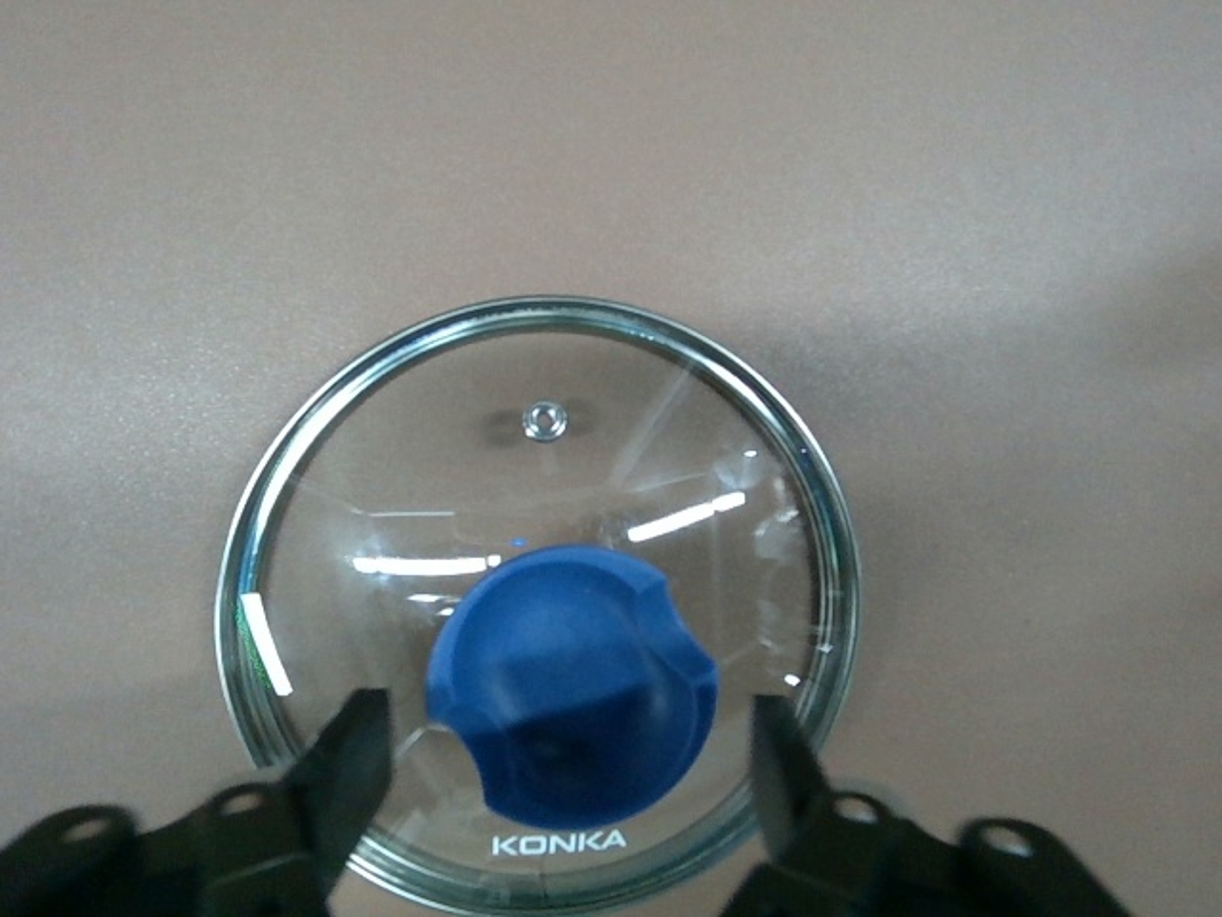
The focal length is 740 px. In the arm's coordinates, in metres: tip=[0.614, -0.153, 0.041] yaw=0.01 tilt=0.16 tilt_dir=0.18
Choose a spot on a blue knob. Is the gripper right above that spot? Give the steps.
Blue knob: at (575, 652)
Going straight down, the gripper lands at: (570, 746)
Offset right in the picture ~ 0.001 m
Offset up in the picture ~ 0.023 m
Picture right, in the arm's axes = (cos(yaw), sin(yaw)) = (cos(0.01), sin(0.01)) = (1.000, 0.010)
Picture up, in the arm's axes = (-sin(yaw), cos(yaw)) = (-0.010, 1.000)
Move = offset right * picture right + offset up * picture up = 0.001 * (1.000, 0.010) + 0.023 * (-0.010, 1.000) = (0.001, 0.023) m
Target = tip + move = (0.614, -0.153) + (0.001, 0.023) = (0.615, -0.130) m
Length of the move = sqrt(0.001**2 + 0.023**2) = 0.023 m
Lined up (within 0.02 m)? 0.023 >= 0.02, so no
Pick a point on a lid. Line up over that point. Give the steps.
Lid: at (556, 480)
Going straight down, the gripper lands at: (570, 746)
Offset right in the picture ~ 0.003 m
Offset up in the picture ~ 0.056 m
Picture right, in the arm's axes = (cos(yaw), sin(yaw)) = (cos(0.01), sin(0.01)) = (1.000, 0.010)
Picture up, in the arm's axes = (-sin(yaw), cos(yaw)) = (-0.010, 1.000)
Move = offset right * picture right + offset up * picture up = 0.003 * (1.000, 0.010) + 0.056 * (-0.010, 1.000) = (0.002, 0.056) m
Target = tip + move = (0.614, -0.153) + (0.002, 0.056) = (0.616, -0.097) m
Length of the move = sqrt(0.002**2 + 0.056**2) = 0.056 m
Lined up already (within 0.02 m)? 0.056 >= 0.02, so no
